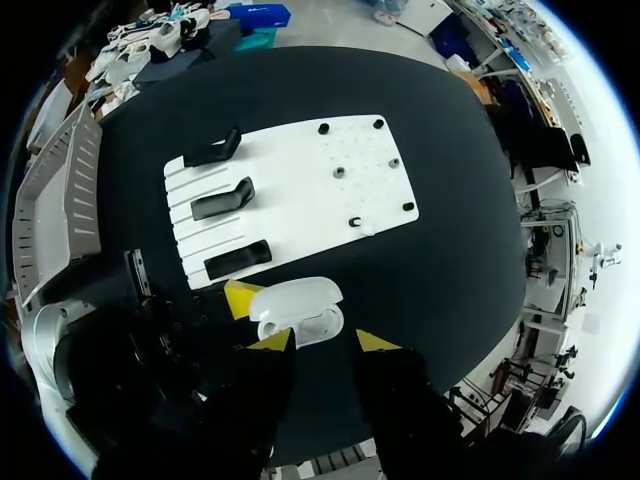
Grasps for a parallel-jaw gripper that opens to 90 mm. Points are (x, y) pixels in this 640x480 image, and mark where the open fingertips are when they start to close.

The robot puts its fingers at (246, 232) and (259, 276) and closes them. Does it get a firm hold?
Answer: Yes

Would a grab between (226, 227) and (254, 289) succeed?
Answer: Yes

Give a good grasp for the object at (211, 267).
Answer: [[233, 239], [246, 278]]

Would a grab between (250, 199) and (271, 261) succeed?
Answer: No

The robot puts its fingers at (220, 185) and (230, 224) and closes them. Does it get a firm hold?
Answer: Yes

